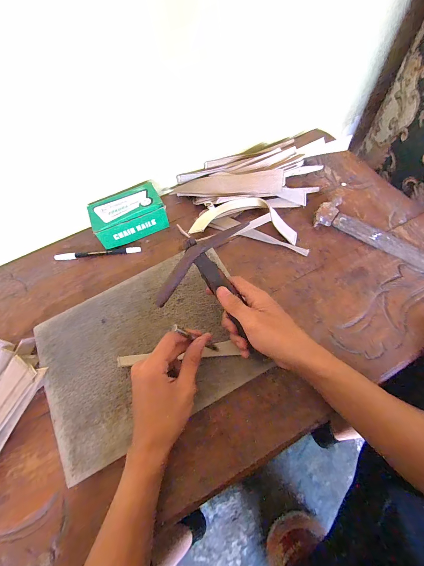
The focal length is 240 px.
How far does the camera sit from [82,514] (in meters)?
0.279

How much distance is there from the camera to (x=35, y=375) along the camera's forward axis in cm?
32.6

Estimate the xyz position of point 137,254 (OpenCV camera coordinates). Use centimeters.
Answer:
(-12.9, -4.9, 42.3)

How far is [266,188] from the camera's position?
16.91 inches

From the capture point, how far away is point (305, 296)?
374 millimetres

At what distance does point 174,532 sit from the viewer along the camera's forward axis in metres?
0.471

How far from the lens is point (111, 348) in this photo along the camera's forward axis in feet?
1.120

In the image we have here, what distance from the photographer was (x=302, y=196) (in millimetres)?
422

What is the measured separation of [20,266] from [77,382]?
252mm

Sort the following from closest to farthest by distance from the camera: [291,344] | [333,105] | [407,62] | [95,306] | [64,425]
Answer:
[291,344], [64,425], [95,306], [407,62], [333,105]

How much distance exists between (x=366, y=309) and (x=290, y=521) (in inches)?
20.42

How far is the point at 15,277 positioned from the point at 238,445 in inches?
17.40

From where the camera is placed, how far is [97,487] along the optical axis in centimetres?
29.1

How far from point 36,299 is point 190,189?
12.91 inches

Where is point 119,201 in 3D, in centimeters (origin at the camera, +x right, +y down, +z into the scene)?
(-15.9, -13.9, 41.7)

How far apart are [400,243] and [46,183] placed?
1022mm

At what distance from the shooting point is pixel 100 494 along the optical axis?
28.9cm

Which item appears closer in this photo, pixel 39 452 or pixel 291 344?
pixel 291 344

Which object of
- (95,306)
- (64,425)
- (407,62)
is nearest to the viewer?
(64,425)

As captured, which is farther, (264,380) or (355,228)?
(355,228)

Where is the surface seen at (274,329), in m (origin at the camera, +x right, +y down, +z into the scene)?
(0.066, 0.049, 0.260)

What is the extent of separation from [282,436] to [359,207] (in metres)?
0.400
